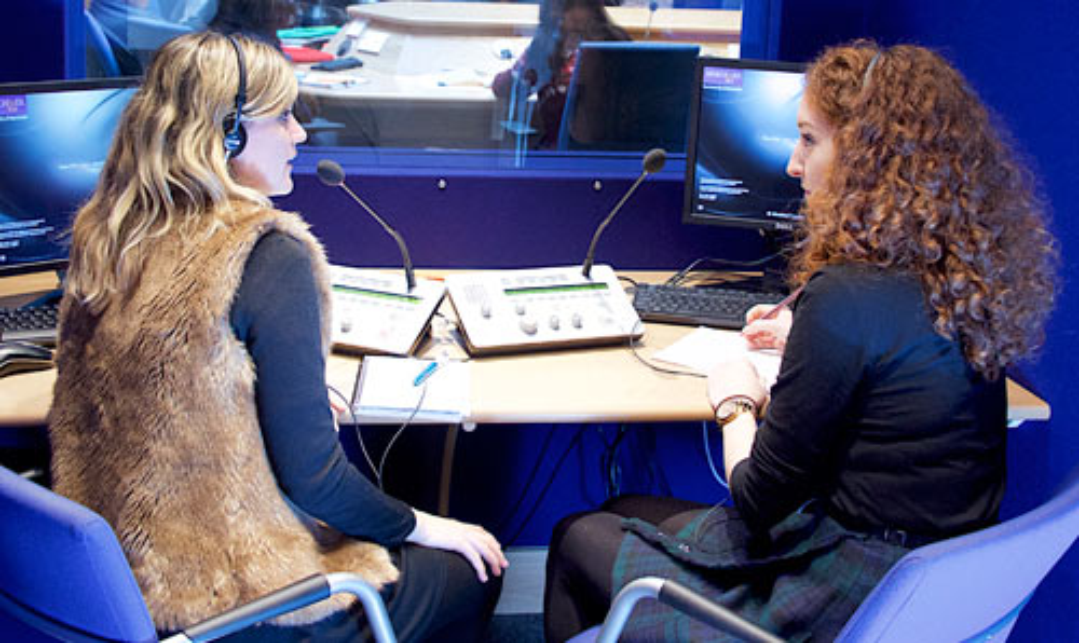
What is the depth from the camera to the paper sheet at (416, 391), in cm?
173.7
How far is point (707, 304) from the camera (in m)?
2.15
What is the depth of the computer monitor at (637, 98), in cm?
269.5
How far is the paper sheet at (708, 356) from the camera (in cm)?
195.9
